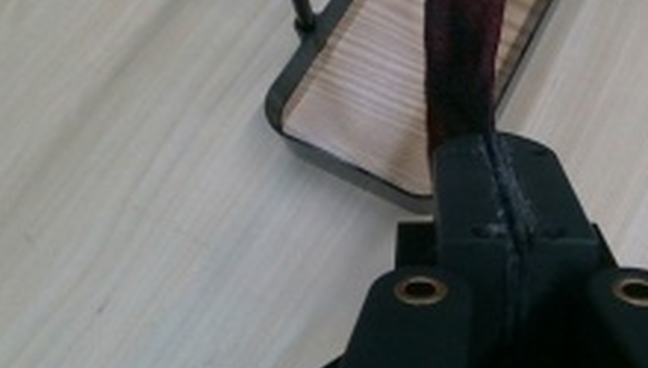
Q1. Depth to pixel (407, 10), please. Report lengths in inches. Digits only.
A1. 12.9

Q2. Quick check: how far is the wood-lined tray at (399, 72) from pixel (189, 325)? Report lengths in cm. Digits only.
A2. 15.4

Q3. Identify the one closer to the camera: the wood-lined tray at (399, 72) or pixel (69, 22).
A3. wood-lined tray at (399, 72)

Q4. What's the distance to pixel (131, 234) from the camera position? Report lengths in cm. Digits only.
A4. 32.6

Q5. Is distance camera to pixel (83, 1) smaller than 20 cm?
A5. Nope.

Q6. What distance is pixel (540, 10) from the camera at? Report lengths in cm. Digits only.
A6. 31.1

